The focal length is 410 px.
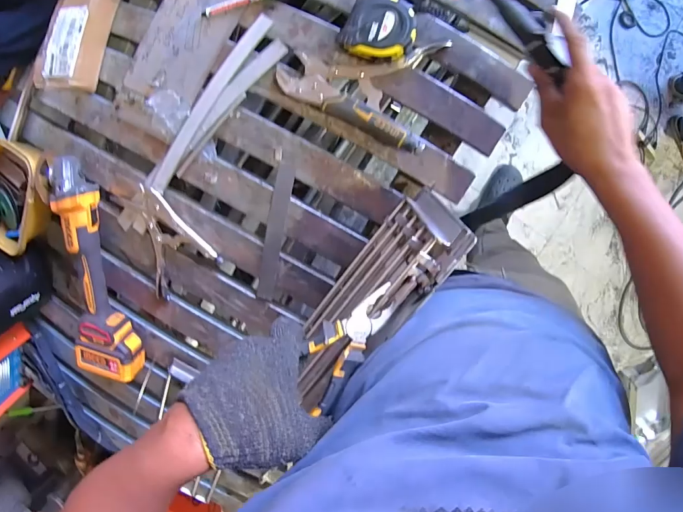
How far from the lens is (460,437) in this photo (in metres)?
0.25

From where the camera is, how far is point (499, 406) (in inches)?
10.26

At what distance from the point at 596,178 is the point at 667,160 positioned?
1.42m

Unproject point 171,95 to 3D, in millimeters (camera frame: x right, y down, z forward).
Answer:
(-234, -220, 487)

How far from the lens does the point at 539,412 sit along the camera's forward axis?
0.827ft

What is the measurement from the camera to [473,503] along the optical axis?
20.8cm

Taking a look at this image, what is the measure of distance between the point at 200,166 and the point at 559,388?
510 mm

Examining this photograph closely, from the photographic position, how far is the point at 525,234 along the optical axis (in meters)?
1.36

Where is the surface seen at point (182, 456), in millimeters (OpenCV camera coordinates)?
(-124, 144, 260)

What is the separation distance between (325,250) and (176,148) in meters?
0.26

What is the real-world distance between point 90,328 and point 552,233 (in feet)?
4.75

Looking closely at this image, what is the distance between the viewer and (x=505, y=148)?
1292 mm

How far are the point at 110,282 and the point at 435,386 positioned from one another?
1.906ft

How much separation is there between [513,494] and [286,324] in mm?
234

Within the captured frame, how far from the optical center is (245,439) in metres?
0.28

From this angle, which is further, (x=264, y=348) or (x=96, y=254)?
(x=96, y=254)

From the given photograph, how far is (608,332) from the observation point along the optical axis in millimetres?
1412

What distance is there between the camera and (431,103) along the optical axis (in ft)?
1.60

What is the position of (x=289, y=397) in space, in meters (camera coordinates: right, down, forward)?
(-0.044, 0.112, 0.311)
